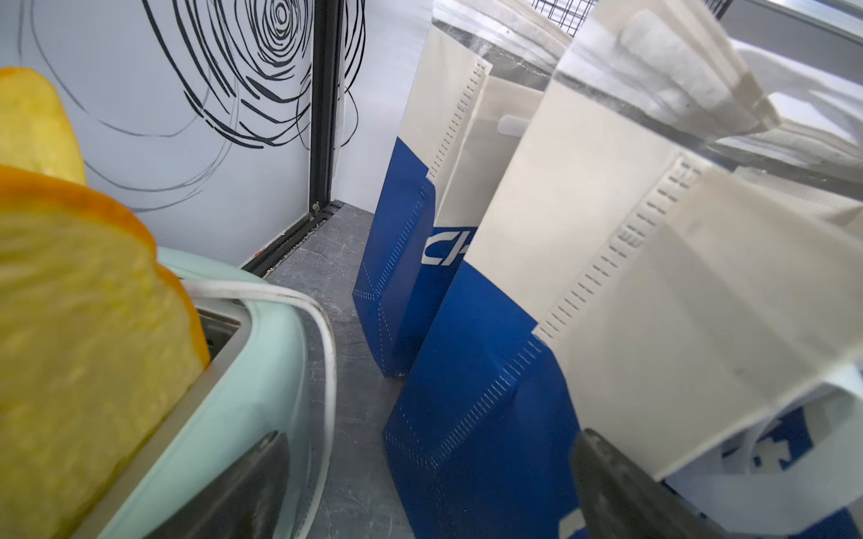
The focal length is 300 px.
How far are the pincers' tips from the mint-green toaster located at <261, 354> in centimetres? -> about 7.6 cm
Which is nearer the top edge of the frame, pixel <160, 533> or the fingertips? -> the fingertips
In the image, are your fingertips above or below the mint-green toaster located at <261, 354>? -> below
